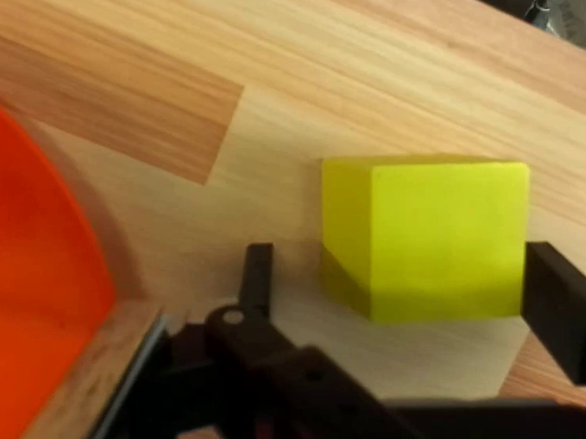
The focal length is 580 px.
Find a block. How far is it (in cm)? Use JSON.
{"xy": [426, 214], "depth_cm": 14.6}
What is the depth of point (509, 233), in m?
0.15
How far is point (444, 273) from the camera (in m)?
0.15
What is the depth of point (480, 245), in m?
0.15
